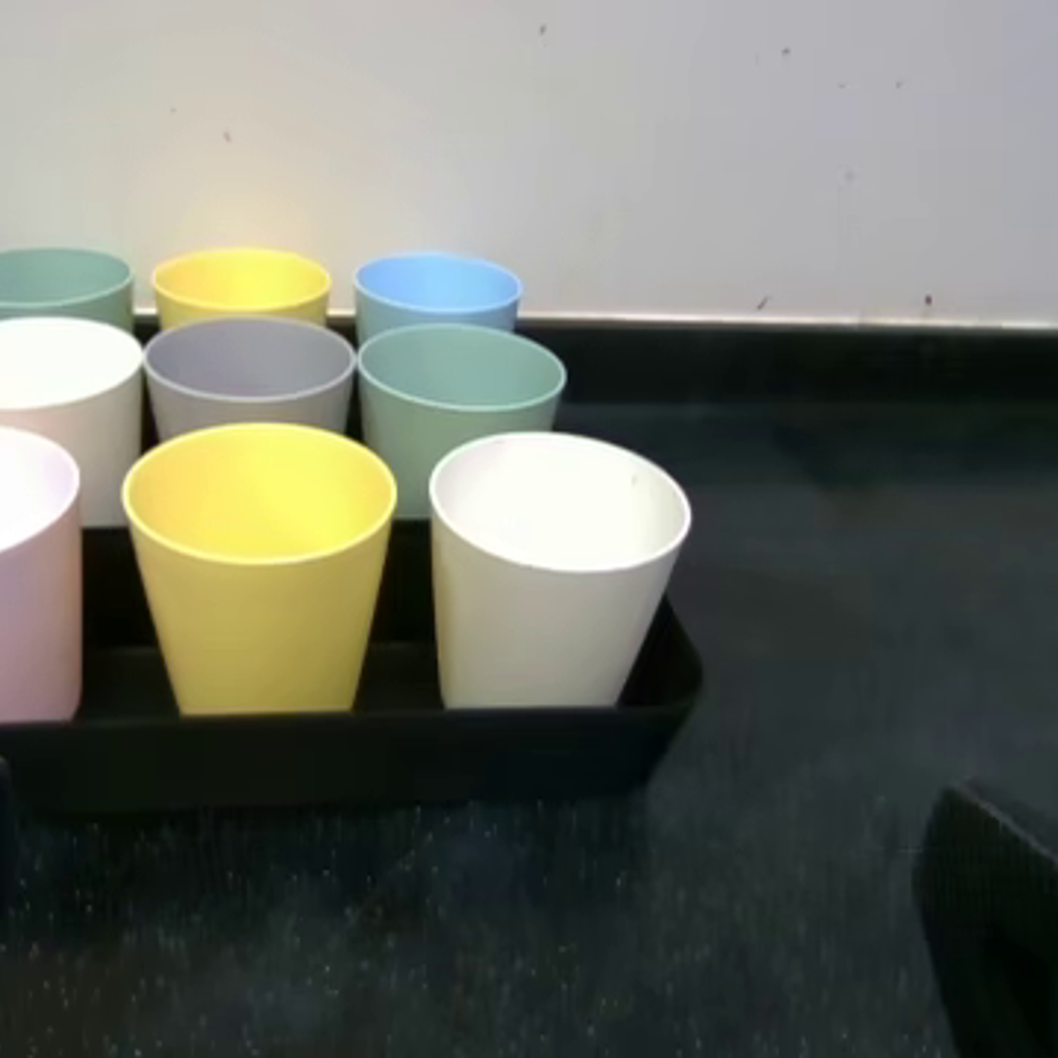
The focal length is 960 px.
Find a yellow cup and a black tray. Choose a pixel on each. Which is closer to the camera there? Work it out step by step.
Yellow cup: pixel (257, 498), depth: about 30.3 cm
Black tray: pixel (139, 759), depth: about 26.1 cm
Comparison: 26.1 < 30.3
Closer: black tray
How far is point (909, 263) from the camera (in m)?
0.513
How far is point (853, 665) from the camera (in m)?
0.352
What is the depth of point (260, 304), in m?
0.412
